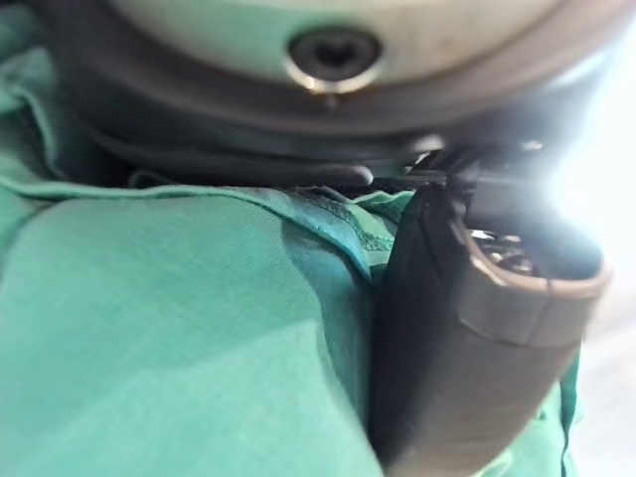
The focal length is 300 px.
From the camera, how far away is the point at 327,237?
0.07 m

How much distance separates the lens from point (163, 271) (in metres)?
0.05

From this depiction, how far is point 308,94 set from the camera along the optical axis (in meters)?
0.05

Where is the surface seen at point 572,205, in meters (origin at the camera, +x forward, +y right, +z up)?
(0.052, 0.043, 0.009)

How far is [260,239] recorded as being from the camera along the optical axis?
6.1 cm

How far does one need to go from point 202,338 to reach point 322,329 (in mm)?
23

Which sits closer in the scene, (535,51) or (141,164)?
(535,51)

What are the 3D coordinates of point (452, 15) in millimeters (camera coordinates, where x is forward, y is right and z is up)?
(37, 15, 30)

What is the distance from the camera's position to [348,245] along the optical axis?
0.07 metres

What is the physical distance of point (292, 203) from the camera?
66mm

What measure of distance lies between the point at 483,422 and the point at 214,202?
0.227 ft

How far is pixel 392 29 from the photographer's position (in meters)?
0.04

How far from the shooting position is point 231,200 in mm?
62

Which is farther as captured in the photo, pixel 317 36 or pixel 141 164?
pixel 141 164

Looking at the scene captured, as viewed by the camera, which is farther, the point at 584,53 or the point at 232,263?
the point at 232,263

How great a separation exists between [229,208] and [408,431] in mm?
59

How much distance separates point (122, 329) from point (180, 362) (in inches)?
0.44

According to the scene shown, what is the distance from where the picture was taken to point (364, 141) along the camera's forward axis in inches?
2.02

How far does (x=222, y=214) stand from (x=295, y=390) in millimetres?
37

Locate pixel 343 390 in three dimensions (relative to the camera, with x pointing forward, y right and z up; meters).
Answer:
(0.060, 0.003, -0.028)

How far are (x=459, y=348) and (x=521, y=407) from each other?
0.02 meters
